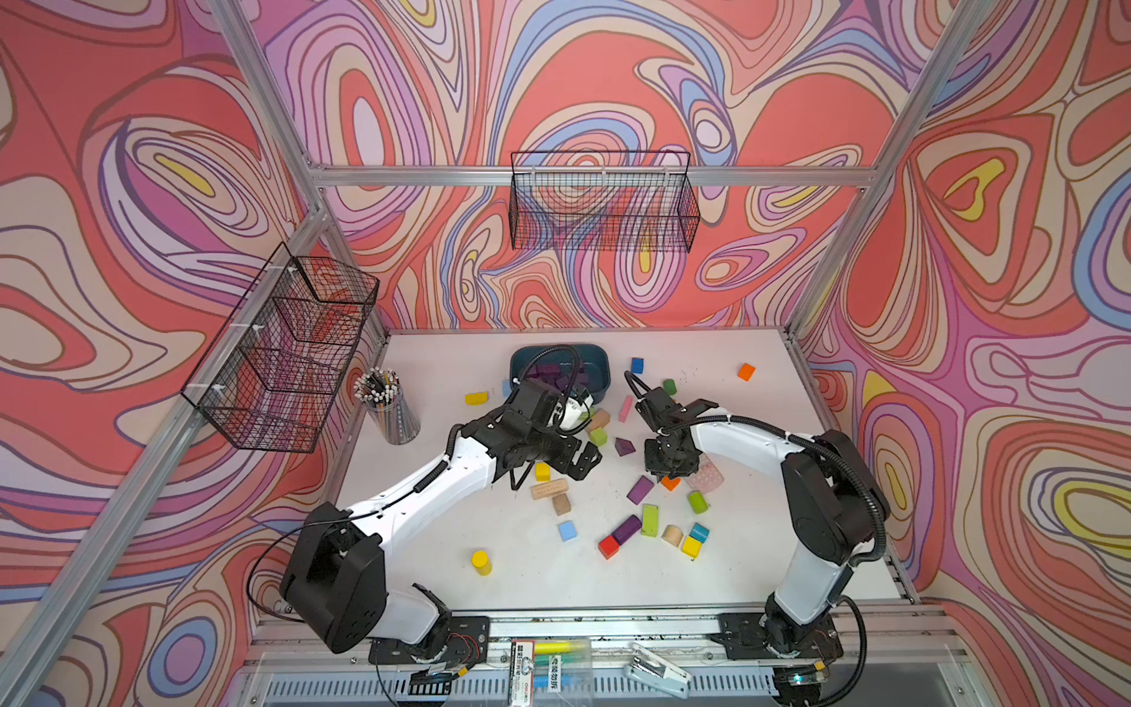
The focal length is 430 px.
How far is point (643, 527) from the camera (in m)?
0.86
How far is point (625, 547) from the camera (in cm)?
85.4
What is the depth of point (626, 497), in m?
0.92
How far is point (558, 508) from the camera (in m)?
0.88
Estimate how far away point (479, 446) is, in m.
0.57
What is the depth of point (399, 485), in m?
0.49
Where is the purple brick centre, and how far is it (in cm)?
(643, 486), 92.6 cm
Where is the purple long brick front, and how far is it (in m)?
(632, 524), 0.861 m
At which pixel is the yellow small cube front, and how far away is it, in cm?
(691, 547), 84.6 cm
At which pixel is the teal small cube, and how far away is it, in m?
(701, 533), 0.845 m
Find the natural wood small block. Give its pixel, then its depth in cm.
(562, 504), 88.4 cm
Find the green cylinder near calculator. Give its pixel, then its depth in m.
(696, 499), 0.892 m
